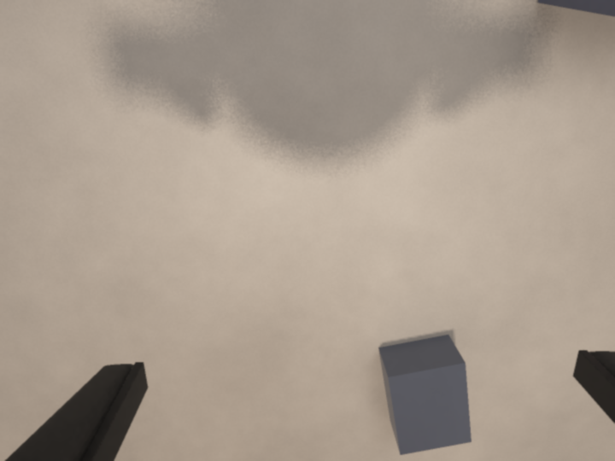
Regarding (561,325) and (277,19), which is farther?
(561,325)

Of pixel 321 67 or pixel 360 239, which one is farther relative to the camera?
pixel 360 239

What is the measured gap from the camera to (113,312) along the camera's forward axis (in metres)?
0.21

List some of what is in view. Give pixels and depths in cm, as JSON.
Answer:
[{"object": "block", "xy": [426, 393], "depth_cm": 21.2}]

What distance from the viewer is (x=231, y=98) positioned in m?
0.18

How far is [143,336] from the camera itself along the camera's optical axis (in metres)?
0.22

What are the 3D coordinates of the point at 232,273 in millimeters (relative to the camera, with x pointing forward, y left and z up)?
(209, 35, -20)

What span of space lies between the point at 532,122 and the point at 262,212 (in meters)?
0.12

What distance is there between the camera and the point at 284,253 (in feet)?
0.68

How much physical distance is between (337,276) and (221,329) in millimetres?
63

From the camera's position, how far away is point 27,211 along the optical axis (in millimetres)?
194

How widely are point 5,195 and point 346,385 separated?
18.3 centimetres

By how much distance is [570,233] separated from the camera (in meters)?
0.21

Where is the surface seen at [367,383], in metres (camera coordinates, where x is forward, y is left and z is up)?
(0.236, -0.032, -0.081)

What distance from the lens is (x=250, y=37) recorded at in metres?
0.17

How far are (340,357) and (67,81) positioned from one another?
0.17 m

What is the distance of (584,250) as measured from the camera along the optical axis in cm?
21.4

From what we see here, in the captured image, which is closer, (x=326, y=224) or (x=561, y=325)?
(x=326, y=224)
